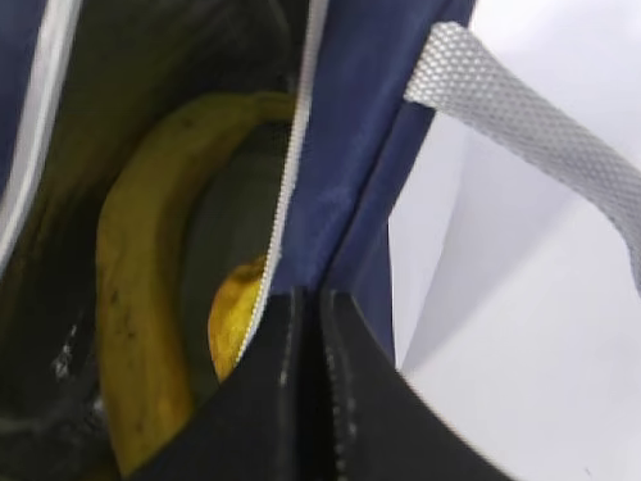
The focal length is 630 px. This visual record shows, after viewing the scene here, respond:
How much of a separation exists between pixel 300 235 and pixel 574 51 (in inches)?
12.81

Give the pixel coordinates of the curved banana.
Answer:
(140, 303)

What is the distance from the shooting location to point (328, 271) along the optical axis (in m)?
0.117

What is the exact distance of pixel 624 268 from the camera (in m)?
0.341

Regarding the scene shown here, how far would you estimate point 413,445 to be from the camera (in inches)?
2.86

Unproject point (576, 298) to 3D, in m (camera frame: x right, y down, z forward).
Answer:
(0.137, 0.030, 0.342)

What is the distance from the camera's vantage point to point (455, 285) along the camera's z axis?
0.354m

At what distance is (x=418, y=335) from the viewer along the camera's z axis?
351 millimetres

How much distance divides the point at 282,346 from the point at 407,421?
2.5 centimetres

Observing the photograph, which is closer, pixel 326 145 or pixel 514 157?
pixel 326 145

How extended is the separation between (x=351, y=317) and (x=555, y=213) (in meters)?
0.280

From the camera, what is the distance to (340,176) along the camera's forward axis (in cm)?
11.8

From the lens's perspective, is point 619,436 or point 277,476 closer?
point 277,476

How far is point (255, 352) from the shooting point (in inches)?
3.70

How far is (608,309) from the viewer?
0.338 meters

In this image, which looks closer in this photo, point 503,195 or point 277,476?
point 277,476

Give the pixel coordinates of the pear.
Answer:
[239, 308]

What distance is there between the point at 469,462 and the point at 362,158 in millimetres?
63

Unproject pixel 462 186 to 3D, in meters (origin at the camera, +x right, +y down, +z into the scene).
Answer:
(0.083, -0.032, 0.367)
